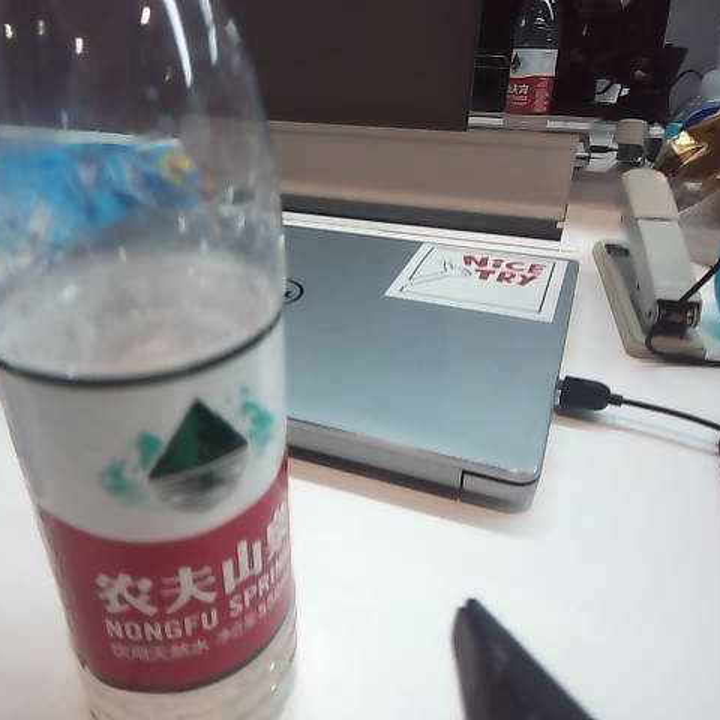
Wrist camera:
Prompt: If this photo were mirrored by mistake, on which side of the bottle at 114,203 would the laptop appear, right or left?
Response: left

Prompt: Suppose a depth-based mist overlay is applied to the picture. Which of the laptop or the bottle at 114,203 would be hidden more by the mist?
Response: the laptop

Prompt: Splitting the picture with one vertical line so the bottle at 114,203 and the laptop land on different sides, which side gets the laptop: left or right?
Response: right

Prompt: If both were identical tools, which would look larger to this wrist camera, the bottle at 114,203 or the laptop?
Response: the bottle

